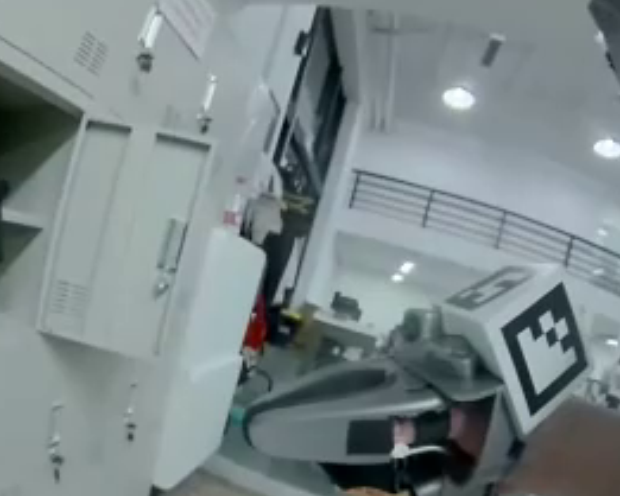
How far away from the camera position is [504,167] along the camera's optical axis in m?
5.71

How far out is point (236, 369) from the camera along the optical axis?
4.879 feet

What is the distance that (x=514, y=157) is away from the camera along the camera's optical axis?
569.2cm

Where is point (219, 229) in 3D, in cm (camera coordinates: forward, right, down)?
(119.4, -29.7, -7.0)

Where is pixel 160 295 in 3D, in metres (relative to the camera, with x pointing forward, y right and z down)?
(0.598, -0.264, 0.077)

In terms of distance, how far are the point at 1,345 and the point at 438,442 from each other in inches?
25.79

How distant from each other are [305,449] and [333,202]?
5.27m

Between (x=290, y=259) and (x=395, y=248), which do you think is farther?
(x=395, y=248)

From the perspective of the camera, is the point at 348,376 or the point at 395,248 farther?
the point at 395,248

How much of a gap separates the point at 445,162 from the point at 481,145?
65.7cm

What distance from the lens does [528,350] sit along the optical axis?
168mm

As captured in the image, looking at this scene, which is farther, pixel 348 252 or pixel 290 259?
pixel 348 252

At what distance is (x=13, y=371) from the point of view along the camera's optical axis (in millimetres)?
475

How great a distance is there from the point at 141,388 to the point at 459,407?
96.4cm

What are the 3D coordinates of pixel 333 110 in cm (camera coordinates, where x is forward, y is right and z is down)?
(515.0, 35.4, -191.7)

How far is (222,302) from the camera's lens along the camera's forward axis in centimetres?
126.5

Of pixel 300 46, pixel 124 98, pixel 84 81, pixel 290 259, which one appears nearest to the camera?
pixel 84 81

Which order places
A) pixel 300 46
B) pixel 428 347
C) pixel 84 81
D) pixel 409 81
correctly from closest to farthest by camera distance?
pixel 428 347 → pixel 84 81 → pixel 300 46 → pixel 409 81

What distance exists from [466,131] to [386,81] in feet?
5.02

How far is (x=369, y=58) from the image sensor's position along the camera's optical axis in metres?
4.95

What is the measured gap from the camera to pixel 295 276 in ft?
7.76

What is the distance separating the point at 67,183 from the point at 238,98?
27.57 inches

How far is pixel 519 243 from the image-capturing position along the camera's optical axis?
5549 mm
